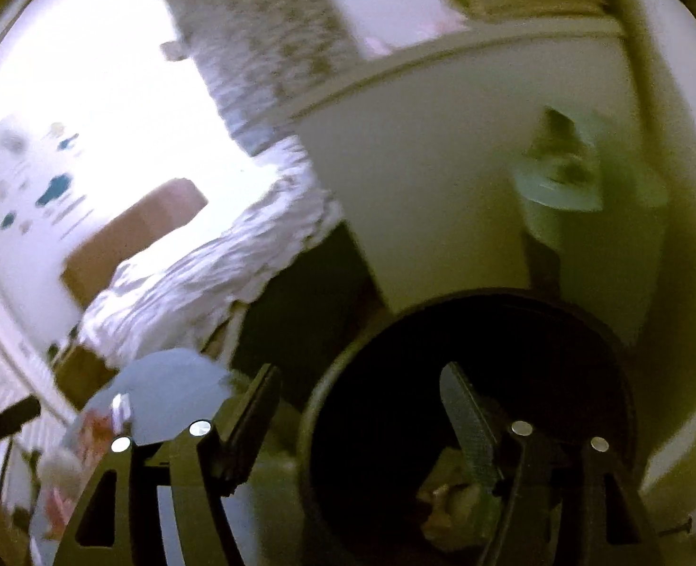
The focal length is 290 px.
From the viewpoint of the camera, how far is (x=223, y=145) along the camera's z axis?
6.614ft

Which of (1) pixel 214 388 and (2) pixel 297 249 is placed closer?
(1) pixel 214 388

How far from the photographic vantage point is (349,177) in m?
0.455

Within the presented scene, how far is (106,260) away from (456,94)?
2601 mm

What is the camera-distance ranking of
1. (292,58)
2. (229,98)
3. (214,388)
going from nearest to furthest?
(214,388), (292,58), (229,98)

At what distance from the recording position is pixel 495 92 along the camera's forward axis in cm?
29.0

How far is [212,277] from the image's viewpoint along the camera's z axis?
29.14 inches

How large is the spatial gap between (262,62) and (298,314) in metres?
1.700

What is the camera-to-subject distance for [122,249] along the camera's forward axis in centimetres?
190.7

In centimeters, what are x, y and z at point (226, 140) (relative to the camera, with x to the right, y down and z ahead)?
(-95.7, -113.4, 197.2)

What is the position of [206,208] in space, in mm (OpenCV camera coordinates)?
(-1243, -667, 2305)

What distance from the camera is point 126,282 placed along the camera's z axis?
1658 millimetres

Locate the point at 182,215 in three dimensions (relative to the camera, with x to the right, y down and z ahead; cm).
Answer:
(-151.6, -63.2, 233.6)

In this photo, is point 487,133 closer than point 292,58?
Yes

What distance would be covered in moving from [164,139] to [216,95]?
2.669 feet

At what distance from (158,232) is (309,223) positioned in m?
1.967

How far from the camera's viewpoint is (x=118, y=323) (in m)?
1.172

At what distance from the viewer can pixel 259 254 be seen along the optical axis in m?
0.813

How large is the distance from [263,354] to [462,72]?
68.4cm

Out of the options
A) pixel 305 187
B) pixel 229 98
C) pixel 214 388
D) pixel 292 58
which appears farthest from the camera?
pixel 229 98

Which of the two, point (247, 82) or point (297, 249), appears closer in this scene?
point (297, 249)

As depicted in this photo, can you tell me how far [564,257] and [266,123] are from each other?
2.028 metres

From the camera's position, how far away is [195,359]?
10.74 inches
